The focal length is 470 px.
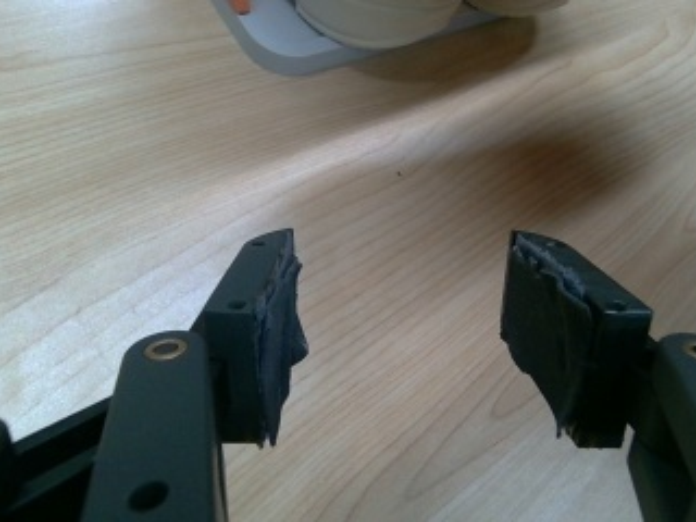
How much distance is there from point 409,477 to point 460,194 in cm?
13.1

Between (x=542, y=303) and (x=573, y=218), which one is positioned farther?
(x=573, y=218)

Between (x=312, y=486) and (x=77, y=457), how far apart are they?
11.1cm

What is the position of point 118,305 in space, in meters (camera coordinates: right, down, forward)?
(-0.079, 0.015, 0.163)

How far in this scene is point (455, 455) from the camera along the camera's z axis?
18.0 centimetres

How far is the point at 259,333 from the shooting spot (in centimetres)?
7.6

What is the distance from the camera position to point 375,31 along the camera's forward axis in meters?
0.217

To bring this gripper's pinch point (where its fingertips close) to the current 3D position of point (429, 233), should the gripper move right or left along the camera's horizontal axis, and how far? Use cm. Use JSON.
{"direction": "right", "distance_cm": 2.6}

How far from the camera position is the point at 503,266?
8.79 inches

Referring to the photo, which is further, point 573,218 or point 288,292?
point 573,218

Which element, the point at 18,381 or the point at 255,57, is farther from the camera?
the point at 255,57

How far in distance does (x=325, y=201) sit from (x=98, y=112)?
0.320 ft

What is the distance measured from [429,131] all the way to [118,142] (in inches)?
5.73

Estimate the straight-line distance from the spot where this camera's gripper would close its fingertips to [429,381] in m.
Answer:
0.089

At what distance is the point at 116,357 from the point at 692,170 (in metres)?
0.350

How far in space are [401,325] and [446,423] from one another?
42mm

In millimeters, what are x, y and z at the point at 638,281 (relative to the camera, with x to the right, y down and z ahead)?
(155, 11, 248)

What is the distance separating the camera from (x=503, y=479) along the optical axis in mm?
182

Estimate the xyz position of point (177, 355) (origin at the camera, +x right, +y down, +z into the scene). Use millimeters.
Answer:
(-25, 14, 68)

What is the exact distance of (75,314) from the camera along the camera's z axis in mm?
157

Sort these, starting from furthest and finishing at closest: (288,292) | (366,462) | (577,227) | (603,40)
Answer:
(603,40) → (577,227) → (366,462) → (288,292)

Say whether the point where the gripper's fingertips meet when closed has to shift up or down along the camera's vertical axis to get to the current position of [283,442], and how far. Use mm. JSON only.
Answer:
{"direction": "down", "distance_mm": 56}

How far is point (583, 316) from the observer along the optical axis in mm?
75

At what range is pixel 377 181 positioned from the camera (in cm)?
21.9

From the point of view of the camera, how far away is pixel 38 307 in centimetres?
15.4

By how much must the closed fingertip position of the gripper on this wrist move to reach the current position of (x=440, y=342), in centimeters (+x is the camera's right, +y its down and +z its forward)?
(2.7, 2.8, 8.4)

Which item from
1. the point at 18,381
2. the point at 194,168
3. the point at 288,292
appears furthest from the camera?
the point at 194,168
